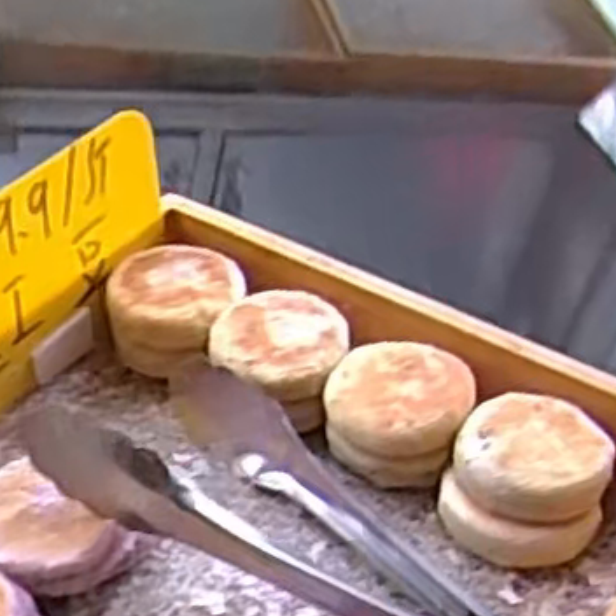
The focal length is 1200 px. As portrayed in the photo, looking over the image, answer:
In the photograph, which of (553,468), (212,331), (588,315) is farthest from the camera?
(588,315)

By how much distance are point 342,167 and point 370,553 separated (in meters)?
1.612

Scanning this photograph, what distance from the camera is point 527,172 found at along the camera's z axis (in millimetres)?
1761

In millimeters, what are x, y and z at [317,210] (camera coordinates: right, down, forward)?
(16, -162, 2079)

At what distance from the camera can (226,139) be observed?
56.73 inches

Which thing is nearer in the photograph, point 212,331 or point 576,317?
point 212,331

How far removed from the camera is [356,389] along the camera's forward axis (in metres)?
0.484

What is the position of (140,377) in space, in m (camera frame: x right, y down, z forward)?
(-0.076, 0.031, 0.541)

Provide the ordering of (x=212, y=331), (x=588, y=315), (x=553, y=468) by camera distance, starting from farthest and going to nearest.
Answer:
(x=588, y=315)
(x=212, y=331)
(x=553, y=468)

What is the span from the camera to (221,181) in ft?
4.808

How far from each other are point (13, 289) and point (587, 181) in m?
1.252

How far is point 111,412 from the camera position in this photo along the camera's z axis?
525 mm

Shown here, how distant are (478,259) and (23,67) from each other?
0.783m

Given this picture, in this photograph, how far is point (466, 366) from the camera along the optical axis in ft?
1.640

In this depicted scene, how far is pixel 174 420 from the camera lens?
0.520 m

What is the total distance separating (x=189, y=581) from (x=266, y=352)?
0.106 metres

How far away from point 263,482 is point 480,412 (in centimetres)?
9.3

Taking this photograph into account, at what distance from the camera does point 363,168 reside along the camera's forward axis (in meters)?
2.002

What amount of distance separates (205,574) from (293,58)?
1095 mm

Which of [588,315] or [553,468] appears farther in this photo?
[588,315]

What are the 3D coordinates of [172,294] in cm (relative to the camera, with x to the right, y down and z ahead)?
(-6.0, -0.5, 53.6)

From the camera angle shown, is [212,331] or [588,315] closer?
[212,331]

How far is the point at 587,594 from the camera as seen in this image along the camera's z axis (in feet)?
1.445
